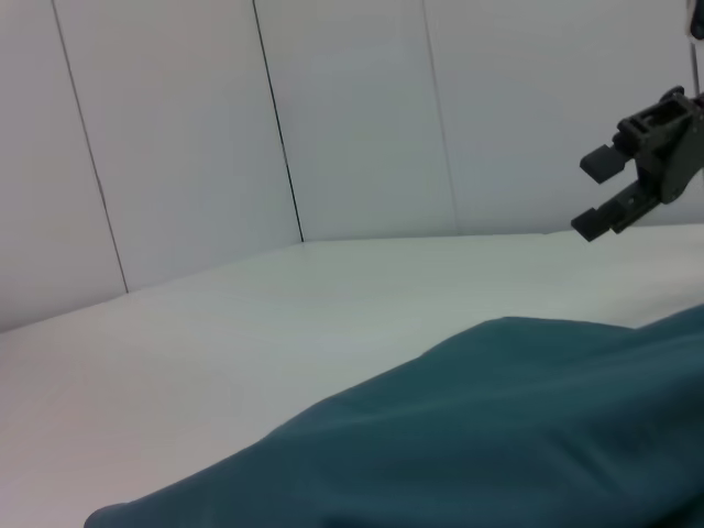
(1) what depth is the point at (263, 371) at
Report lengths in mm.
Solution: 577 millimetres
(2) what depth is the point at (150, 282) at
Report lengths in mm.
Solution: 1165 millimetres
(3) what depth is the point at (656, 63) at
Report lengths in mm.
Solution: 828 millimetres
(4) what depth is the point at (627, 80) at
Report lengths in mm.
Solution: 858 millimetres
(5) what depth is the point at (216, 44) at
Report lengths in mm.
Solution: 1262 millimetres
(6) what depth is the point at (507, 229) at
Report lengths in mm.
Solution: 1040 millimetres
